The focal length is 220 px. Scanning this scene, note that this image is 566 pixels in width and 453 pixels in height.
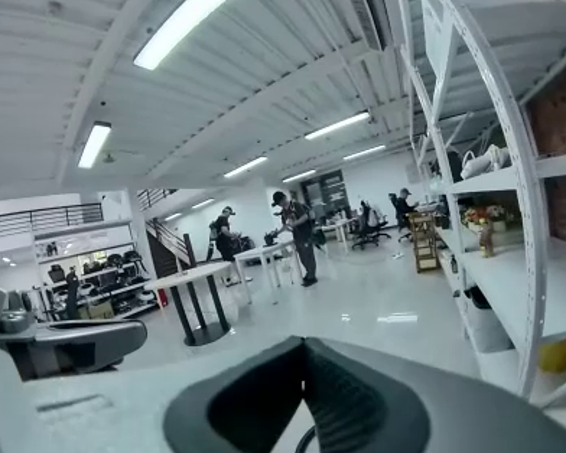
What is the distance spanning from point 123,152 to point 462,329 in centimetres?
484.4

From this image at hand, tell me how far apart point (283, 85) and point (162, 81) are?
1.462 metres

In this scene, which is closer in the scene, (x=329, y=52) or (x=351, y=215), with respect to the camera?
(x=329, y=52)

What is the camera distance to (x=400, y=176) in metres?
4.424

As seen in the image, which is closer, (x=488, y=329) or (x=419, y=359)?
(x=488, y=329)

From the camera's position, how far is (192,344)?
83.57 inches

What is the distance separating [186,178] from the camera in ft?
16.379

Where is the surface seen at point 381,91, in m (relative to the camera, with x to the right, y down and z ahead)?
(1.692, -2.400, 3.249)

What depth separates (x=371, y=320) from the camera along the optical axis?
5.758 ft

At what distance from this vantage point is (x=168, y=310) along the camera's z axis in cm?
368.3

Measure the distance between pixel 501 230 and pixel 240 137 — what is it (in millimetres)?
4194

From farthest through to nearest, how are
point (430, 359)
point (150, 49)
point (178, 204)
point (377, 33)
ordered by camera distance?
point (178, 204) > point (377, 33) > point (150, 49) > point (430, 359)

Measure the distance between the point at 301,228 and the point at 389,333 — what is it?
209.6 cm

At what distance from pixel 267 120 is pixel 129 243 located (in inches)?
139.10

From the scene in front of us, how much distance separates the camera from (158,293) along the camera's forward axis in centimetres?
392.6

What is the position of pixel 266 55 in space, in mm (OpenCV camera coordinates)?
(-222, -1918, 2100)

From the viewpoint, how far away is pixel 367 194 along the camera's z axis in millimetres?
4759

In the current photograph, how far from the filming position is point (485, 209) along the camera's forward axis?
1.272m

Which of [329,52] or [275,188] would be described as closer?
[329,52]

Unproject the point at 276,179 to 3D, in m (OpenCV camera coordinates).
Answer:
(-0.159, -1.097, 5.043)

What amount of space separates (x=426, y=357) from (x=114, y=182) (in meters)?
5.604

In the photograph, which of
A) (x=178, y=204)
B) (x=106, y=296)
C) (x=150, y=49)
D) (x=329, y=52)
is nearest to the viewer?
(x=150, y=49)

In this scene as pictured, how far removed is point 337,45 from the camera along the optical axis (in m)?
2.060
